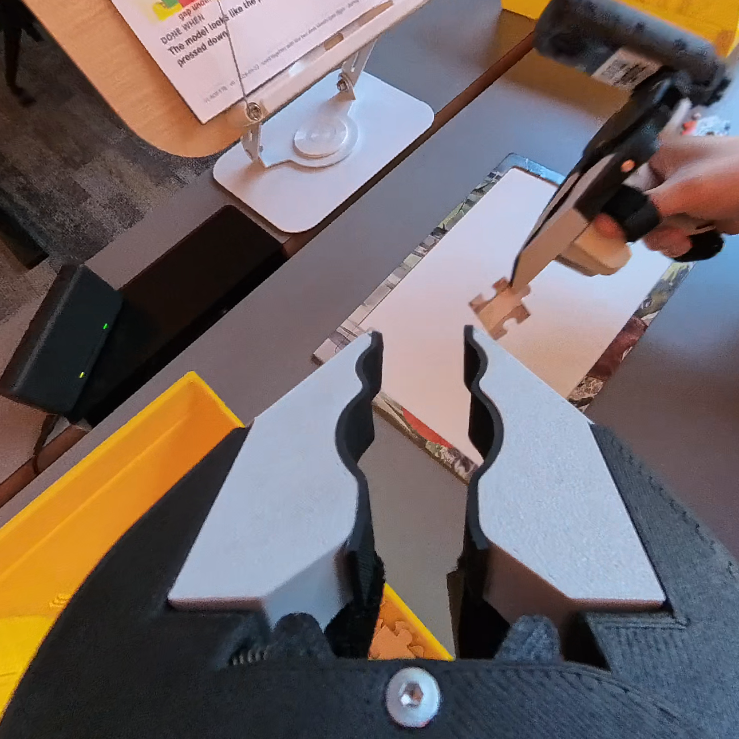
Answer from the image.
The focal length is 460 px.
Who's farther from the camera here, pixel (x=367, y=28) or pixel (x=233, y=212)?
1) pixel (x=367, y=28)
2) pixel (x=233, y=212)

2) pixel (x=233, y=212)

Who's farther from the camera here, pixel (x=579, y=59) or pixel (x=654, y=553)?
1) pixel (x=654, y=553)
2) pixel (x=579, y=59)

2) pixel (x=579, y=59)

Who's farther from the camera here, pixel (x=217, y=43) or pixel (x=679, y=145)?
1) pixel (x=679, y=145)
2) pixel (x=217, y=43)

2) pixel (x=217, y=43)

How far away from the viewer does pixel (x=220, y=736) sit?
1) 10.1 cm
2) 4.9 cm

2) 4.9 cm

